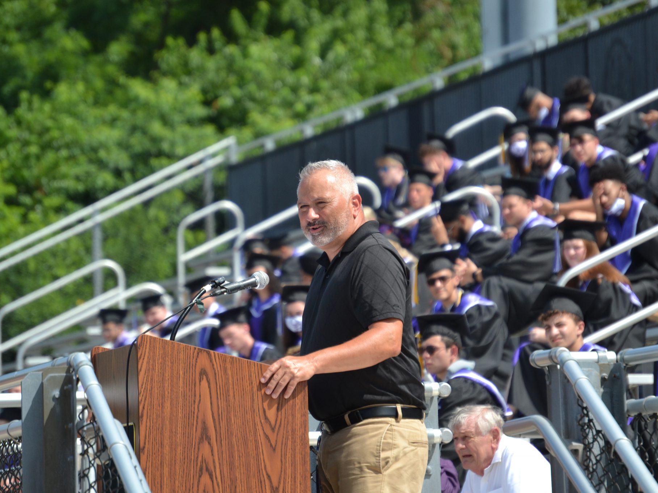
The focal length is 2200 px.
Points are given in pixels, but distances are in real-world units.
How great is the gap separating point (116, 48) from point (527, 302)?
1231 inches

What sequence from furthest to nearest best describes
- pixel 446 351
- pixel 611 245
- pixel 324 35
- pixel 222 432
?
pixel 324 35 → pixel 611 245 → pixel 446 351 → pixel 222 432

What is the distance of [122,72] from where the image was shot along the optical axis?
47346 mm

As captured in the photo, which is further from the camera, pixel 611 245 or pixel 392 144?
pixel 392 144

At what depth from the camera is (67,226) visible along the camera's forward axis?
39.0m

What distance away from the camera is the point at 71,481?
7.12 m

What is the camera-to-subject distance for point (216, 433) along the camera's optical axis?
21.7 ft

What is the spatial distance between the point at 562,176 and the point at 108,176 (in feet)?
70.9

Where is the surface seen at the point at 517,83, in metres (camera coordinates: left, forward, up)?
(-2.19, 25.44, 1.88)

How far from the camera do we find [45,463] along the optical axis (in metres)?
7.06

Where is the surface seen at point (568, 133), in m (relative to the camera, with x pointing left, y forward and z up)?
(-2.14, 19.69, 1.01)

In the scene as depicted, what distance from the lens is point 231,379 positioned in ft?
21.9

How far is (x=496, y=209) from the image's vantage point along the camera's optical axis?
61.8 feet

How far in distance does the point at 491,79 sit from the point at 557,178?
6706 millimetres

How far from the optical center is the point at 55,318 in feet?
79.4

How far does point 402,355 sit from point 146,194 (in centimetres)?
2016

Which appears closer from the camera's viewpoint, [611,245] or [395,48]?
[611,245]

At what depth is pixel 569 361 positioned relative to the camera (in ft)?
25.2

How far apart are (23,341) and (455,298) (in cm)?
982

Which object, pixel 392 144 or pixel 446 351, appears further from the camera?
pixel 392 144

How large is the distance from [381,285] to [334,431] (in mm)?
541

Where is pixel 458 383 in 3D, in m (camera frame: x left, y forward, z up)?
(-0.77, 13.00, -0.81)

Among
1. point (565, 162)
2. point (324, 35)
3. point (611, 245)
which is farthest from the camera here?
point (324, 35)
